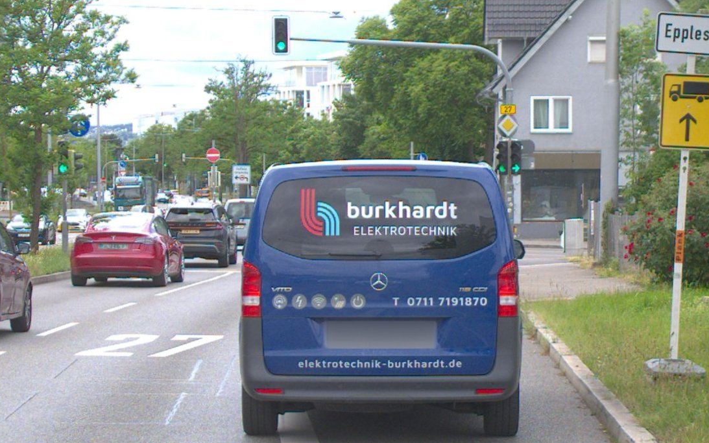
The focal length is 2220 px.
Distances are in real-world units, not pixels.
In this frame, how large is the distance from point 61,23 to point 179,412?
115ft

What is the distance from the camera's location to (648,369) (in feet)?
64.3

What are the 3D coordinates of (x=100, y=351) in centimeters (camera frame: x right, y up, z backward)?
(-272, -138, -2370)

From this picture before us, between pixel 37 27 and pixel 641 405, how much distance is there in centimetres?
3530

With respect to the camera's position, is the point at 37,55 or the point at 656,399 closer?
the point at 656,399

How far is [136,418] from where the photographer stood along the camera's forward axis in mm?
16339

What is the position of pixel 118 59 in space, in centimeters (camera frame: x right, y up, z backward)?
(-538, 367, -5053)

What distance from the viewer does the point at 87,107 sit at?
4922cm

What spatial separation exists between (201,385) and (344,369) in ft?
18.6

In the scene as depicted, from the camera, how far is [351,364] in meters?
13.8

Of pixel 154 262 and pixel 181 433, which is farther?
pixel 154 262

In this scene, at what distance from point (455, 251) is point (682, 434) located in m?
1.88

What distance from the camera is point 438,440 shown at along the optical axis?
1449 centimetres

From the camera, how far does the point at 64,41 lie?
50.4 meters

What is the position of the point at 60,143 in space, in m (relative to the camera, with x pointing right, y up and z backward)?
(-6.58, 1.75, -49.65)

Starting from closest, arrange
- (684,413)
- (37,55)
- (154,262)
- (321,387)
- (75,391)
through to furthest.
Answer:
(321,387)
(684,413)
(75,391)
(154,262)
(37,55)

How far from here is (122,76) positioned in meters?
51.1

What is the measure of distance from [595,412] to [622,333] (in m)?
6.76

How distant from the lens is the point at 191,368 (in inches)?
835

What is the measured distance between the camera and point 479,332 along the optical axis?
1381 centimetres

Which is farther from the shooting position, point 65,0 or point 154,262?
point 65,0

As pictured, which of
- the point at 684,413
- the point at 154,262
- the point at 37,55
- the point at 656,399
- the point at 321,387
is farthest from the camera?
the point at 37,55

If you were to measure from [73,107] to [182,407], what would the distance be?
32.5 m
